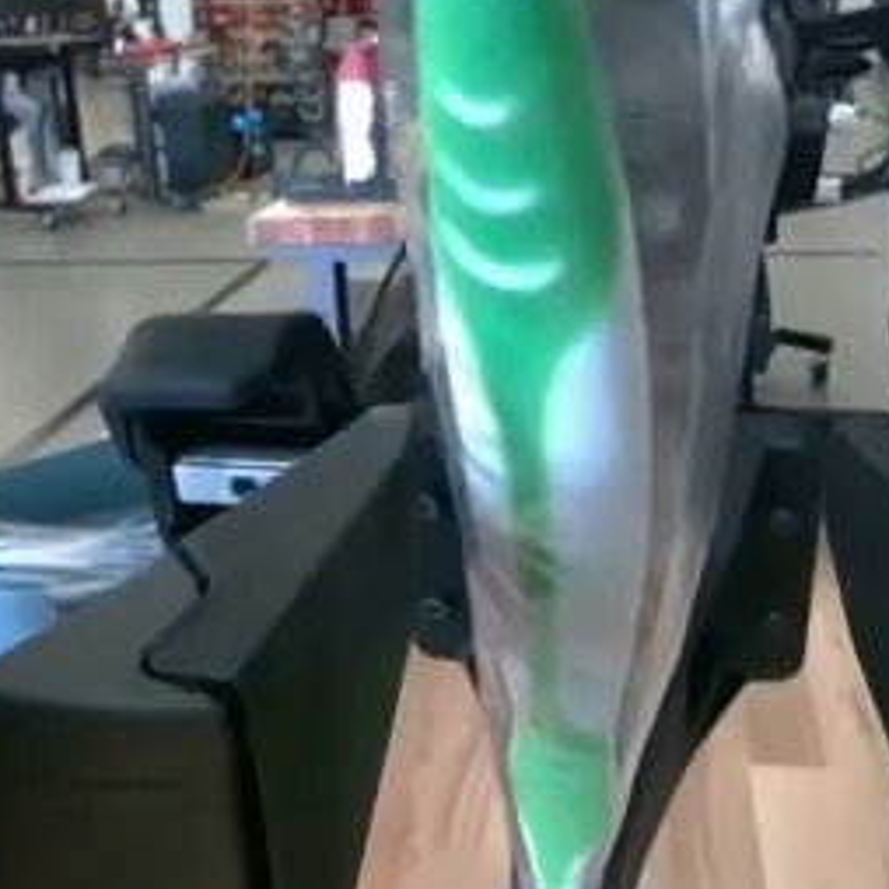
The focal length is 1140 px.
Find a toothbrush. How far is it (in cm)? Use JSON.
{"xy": [530, 236], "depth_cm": 7.1}
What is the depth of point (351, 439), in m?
0.100
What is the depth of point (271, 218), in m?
1.791
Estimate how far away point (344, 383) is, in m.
0.229
